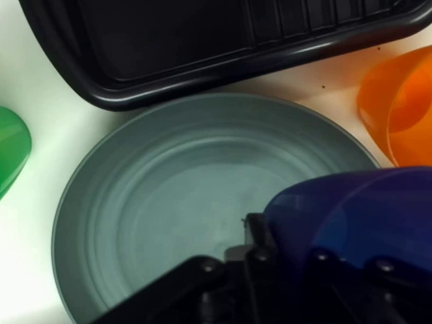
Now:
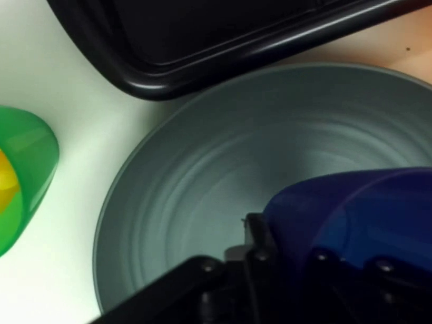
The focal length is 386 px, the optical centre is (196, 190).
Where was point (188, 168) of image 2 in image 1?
[140, 167]
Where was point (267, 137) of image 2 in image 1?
[207, 148]
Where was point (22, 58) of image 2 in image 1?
[5, 62]
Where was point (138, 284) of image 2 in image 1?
[92, 261]
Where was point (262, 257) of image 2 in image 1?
on the gripper
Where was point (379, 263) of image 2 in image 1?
on the gripper
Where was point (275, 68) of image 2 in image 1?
[209, 95]
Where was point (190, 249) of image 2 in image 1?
[139, 236]
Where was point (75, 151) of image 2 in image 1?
[45, 144]
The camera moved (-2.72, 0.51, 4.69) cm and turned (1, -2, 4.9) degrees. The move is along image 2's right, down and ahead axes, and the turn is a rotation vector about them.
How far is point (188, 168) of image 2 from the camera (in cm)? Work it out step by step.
Match in image 1: (140, 167)
Lens distortion: small
Without the rotation = (140, 167) rotated by (-1, 2, -4.9) degrees = (152, 178)
Shift in x = 152 − 188 = -36 px
Pixels from centre = 152 − 196 = -44 px
Depth = (focal length × move right − pixels from centre × move ahead) ÷ shift = (386 × (-2.72) − (-44) × 4.69) ÷ (-36) = (-1049.92 − (-206.36)) ÷ (-36) = -843.56 ÷ (-36) = 23.4 cm
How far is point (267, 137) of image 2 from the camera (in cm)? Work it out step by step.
Match in image 1: (207, 148)
Lens distortion: small
Without the rotation = (207, 148) rotated by (-1, 2, -4.9) degrees = (217, 153)
Shift in x = 217 − 267 = -50 px
Pixels from centre = 217 − 196 = 21 px
Depth = (focal length × move right − pixels from centre × move ahead) ÷ shift = (386 × (-2.72) − 21 × 4.69) ÷ (-50) = (-1049.92 − 98.49) ÷ (-50) = -1148.41 ÷ (-50) = 23.0 cm
